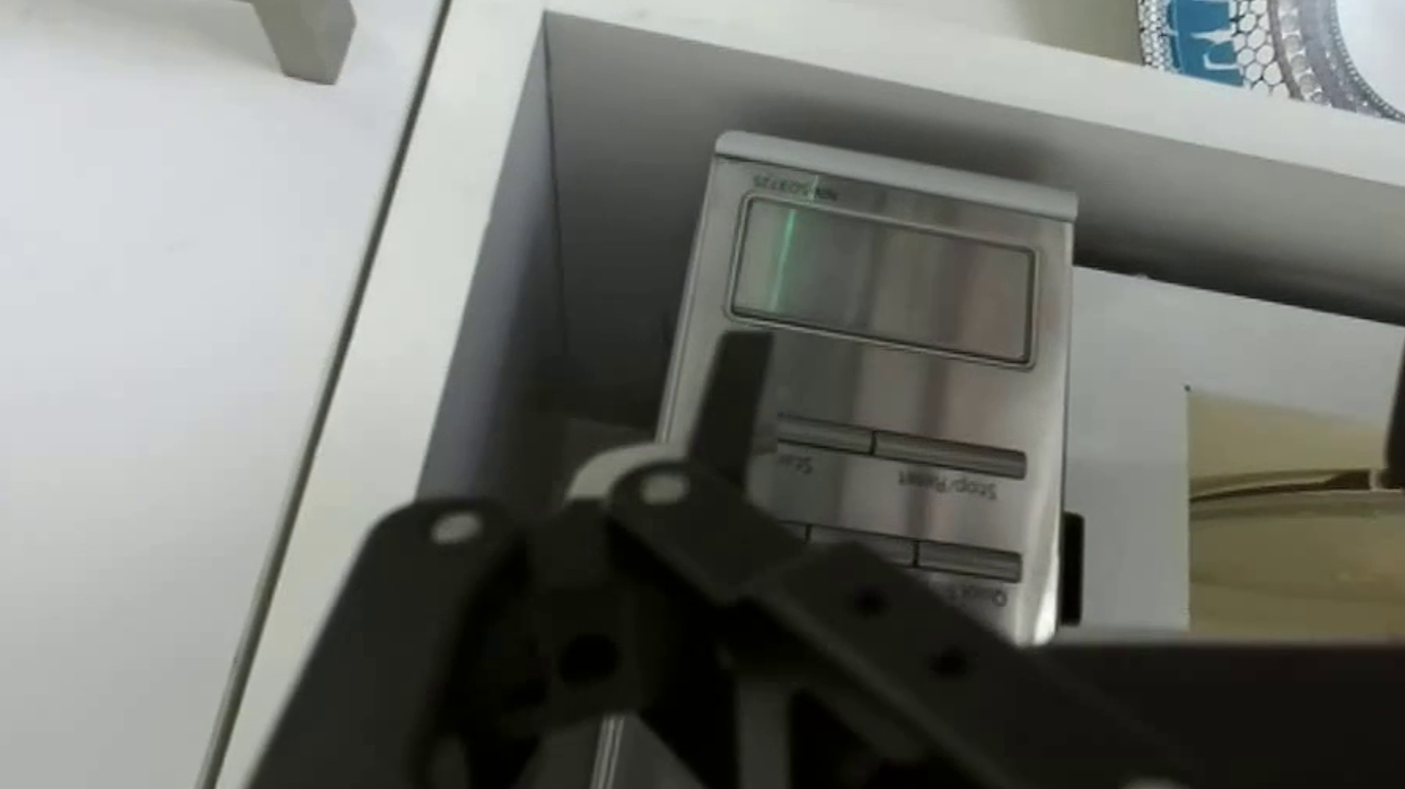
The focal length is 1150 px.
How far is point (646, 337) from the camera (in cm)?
45.0
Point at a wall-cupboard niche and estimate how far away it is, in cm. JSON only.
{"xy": [665, 88], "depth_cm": 27.5}
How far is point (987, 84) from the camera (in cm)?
26.8
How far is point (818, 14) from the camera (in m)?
0.264
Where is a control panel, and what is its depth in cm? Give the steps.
Position in the image: (901, 392)
Edge pixels: (673, 348), (1065, 419)
Size in the image = √((1065 - 673)² + (419 - 348)²) = 398 px
Actual size ≈ 8.7 cm
Depth = focal length · actual size / size in the image = 1150 · 8.7 / 398 = 25.1 cm
